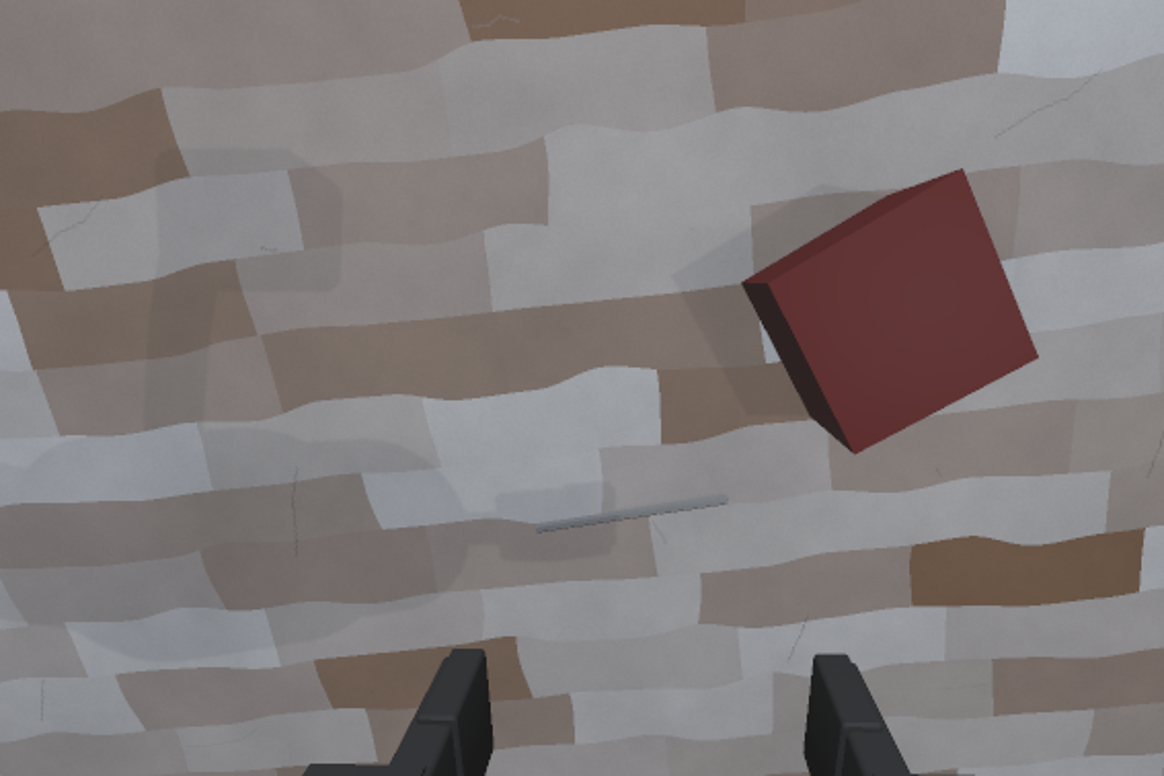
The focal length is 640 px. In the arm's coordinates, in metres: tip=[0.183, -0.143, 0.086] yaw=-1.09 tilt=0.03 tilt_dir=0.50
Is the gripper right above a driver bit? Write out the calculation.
Driver bit: at (631, 514)
Spot straight below the gripper: (650, 511)
Gap right in the picture ≈ -0.007 m
Gap up in the picture ≈ -0.002 m
Picture right, in the arm's axes = (cos(yaw), sin(yaw)) = (cos(-1.09), sin(-1.09)) = (0.462, -0.887)
Picture up, in the arm's axes = (-sin(yaw), cos(yaw)) = (0.887, 0.462)
Move = gap right * picture right + gap up * picture up = -0.007 * (0.462, -0.887) + (-0.002) * (0.887, 0.462) = (-0.005, 0.005) m
Target = tip + move = (0.183, -0.143) + (-0.005, 0.005) = (0.178, -0.138) m
Distance to move = sqrt((-0.005)^2 + 0.005^2) = 0.007 m
Lined up (within 0.02 m)? 0.007 < 0.02, so yes
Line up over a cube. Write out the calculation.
Cube: at (894, 313)
Spot straight below the gripper: (650, 511)
Gap right in the picture ≈ 0.061 m
Gap up in the picture ≈ 0.071 m
Picture right, in the arm's axes = (cos(yaw), sin(yaw)) = (cos(-1.09), sin(-1.09)) = (0.462, -0.887)
Picture up, in the arm's axes = (-sin(yaw), cos(yaw)) = (0.887, 0.462)
Move = gap right * picture right + gap up * picture up = 0.061 * (0.462, -0.887) + 0.071 * (0.887, 0.462) = (0.091, -0.021) m
Target = tip + move = (0.183, -0.143) + (0.091, -0.021) = (0.274, -0.164) m
Distance to move = sqrt(0.091^2 + (-0.021)^2) = 0.093 m
Lined up already (within 0.02 m)? 0.093 >= 0.02, so no
